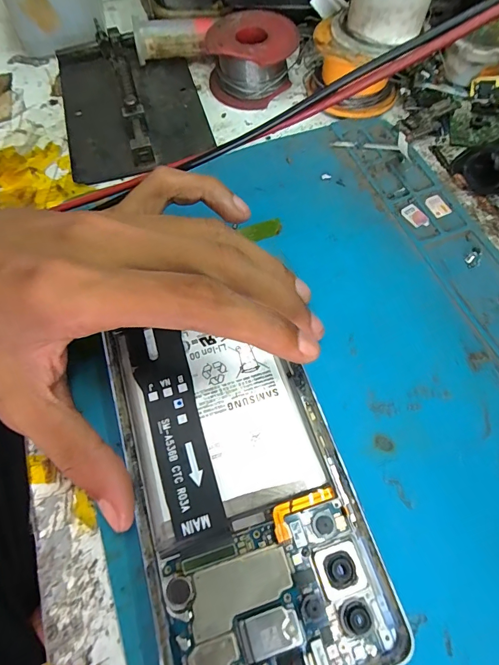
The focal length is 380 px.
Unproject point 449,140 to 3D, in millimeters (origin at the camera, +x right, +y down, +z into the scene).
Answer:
(111, -106, 212)

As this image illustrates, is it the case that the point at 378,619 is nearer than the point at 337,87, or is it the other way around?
the point at 378,619

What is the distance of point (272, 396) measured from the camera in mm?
142

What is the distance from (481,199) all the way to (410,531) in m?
0.16

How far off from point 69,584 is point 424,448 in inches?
5.22

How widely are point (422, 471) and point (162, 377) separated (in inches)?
4.01

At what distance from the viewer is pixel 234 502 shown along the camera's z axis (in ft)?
0.41

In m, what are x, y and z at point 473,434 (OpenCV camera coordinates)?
(0.084, 0.039, 0.142)

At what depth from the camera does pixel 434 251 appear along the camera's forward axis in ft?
0.59

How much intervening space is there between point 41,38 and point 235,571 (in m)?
0.32

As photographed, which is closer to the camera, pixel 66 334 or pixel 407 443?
pixel 66 334

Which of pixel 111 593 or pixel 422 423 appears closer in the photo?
pixel 111 593

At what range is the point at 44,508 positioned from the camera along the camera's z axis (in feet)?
0.44

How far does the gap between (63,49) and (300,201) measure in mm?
189

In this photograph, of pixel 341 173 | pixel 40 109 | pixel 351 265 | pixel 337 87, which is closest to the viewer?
pixel 337 87

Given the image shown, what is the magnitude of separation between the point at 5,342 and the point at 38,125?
0.549 feet

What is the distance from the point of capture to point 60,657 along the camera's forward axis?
0.377 feet

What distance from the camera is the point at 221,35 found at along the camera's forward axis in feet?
0.70

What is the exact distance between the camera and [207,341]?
0.15 meters

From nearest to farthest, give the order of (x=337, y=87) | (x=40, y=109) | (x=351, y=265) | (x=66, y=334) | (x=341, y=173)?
(x=66, y=334) < (x=337, y=87) < (x=351, y=265) < (x=341, y=173) < (x=40, y=109)

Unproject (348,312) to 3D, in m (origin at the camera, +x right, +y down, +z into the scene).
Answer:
(0.044, -0.009, 0.169)

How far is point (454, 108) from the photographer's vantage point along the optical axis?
0.701ft

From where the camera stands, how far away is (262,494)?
0.417ft
